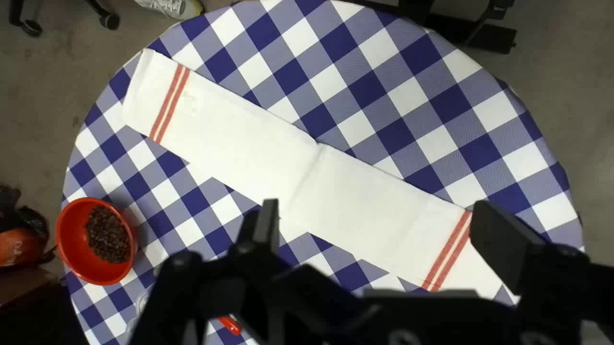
Looking at this photo, would you say pixel (419, 327) is nearer to the camera than pixel (237, 58)?
(a) No (b) Yes
(b) Yes

From where this photo was taken, how far away is pixel (457, 251)?
(a) 269 millimetres (b) 135 millimetres (c) 68 millimetres (d) 533 millimetres
(d) 533 millimetres

What's the z-distance of pixel (315, 188) from the camera?
(a) 570 millimetres (b) 75 millimetres (c) 148 millimetres (d) 290 millimetres
(a) 570 millimetres

I need to know which of pixel (30, 115) and pixel (441, 66) is farther from the camera.
(a) pixel (441, 66) (b) pixel (30, 115)
(b) pixel (30, 115)

